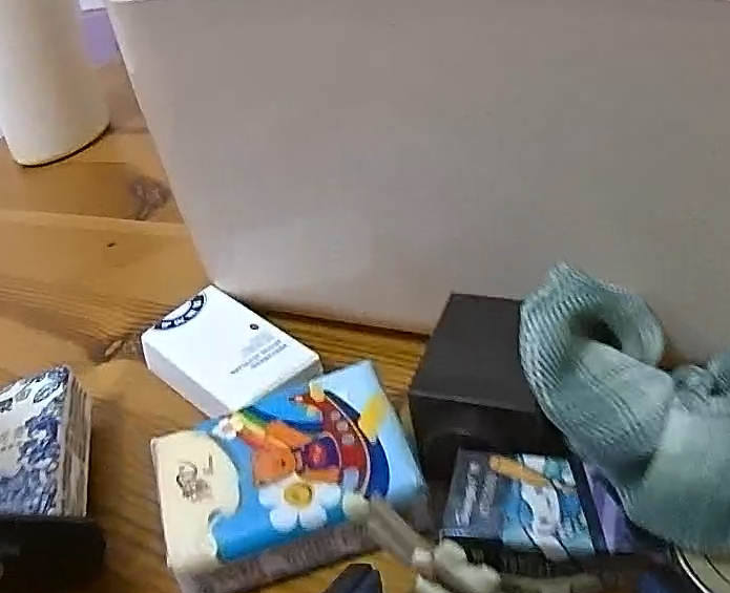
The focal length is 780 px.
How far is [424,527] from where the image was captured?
0.18 metres

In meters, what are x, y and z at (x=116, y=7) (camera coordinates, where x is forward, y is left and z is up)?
(0.199, 0.071, 0.080)

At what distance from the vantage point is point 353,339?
0.830 feet

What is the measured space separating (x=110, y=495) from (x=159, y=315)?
83mm

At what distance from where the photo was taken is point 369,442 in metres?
0.19

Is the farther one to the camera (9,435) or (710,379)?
(9,435)

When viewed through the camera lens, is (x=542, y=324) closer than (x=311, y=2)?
Yes

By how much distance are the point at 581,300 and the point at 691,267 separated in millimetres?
44

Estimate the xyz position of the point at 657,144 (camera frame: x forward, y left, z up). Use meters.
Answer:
(0.161, -0.062, 0.035)

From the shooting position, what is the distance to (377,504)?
6.78 inches

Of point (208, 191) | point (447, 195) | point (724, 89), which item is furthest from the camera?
point (208, 191)

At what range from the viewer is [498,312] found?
204 millimetres

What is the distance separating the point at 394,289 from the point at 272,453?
0.06 meters

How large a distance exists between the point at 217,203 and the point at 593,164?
0.12 metres

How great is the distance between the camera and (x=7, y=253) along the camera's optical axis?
35.3 centimetres

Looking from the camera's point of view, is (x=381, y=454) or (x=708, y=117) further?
(x=381, y=454)

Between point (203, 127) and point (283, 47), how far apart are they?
43mm

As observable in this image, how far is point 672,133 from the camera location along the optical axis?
0.16 metres

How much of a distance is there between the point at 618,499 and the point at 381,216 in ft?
0.31

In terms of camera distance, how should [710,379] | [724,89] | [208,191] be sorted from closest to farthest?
[724,89] → [710,379] → [208,191]

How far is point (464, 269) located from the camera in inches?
8.28

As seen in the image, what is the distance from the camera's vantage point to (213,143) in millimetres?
217

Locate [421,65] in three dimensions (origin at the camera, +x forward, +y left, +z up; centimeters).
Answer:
(17.1, -1.1, 5.2)
